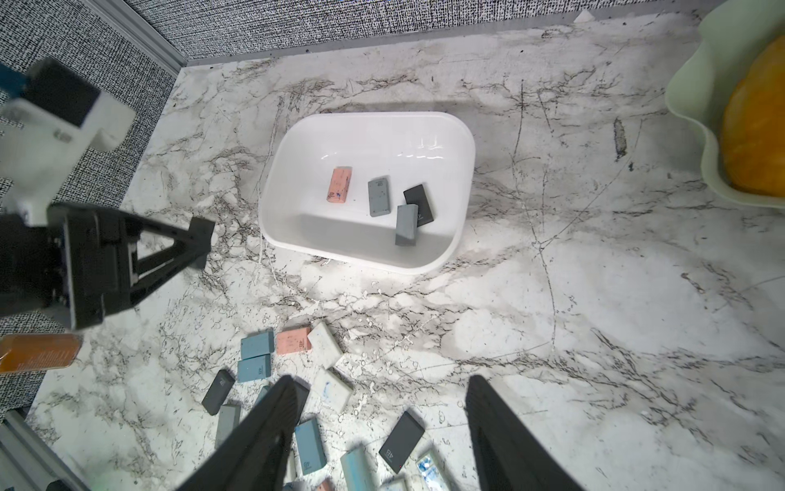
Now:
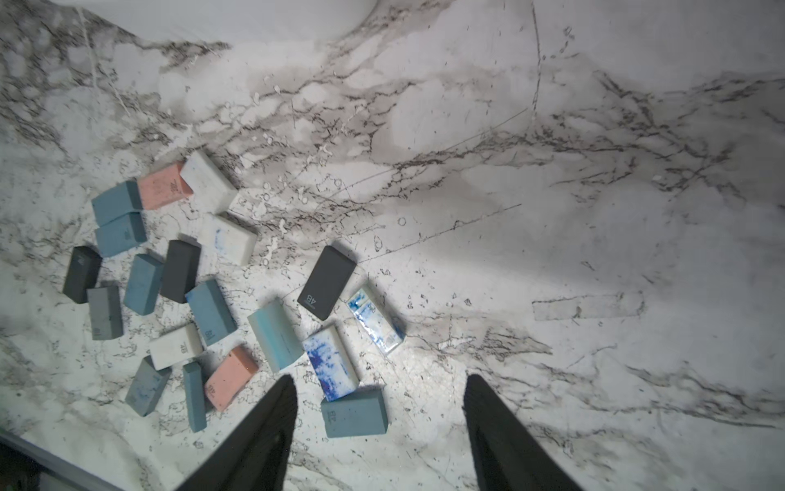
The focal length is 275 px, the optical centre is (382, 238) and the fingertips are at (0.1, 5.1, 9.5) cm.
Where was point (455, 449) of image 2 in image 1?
out of view
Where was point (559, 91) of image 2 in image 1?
[569, 335]
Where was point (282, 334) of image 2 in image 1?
[364, 479]
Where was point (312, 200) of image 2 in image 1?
[396, 373]
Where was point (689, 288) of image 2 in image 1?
out of view
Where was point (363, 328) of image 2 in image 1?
[427, 486]
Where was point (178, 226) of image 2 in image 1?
[295, 370]
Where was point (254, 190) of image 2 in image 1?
[355, 356]
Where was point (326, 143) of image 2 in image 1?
[409, 334]
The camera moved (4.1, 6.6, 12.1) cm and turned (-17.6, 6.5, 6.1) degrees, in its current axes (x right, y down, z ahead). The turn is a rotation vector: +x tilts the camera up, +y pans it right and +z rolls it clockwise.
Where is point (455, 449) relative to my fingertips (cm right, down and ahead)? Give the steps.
Match in image 1: out of view, so can't triangulate
Depth ≈ 18.5 cm
Right of the camera ≈ 4.9 cm
Down from the camera ≈ 13.2 cm
From the fingertips = (right, down, depth) - fingertips = (4.9, 13.2, 18.5) - (0.1, 5.1, 9.5) = (4.8, 8.1, 9.0) cm
Between the fingers? no
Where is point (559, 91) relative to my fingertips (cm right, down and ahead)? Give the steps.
Match in image 1: (569, 335)
Lens distortion: small, but non-square pixels can throw off triangulation
Depth ≈ 16.6 cm
Right of the camera ≈ 10.7 cm
Down from the camera ≈ -8.2 cm
From the fingertips = (right, down, depth) - fingertips = (10.7, -8.2, 16.6) - (0.1, 5.1, 9.5) = (10.6, -13.3, 7.1) cm
Between the fingers? no
